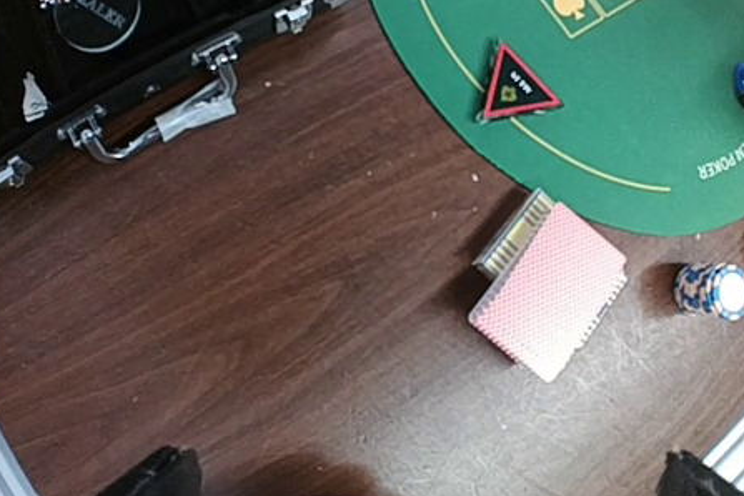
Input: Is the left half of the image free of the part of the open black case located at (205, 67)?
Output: no
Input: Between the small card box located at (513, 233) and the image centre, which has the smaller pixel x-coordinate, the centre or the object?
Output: the centre
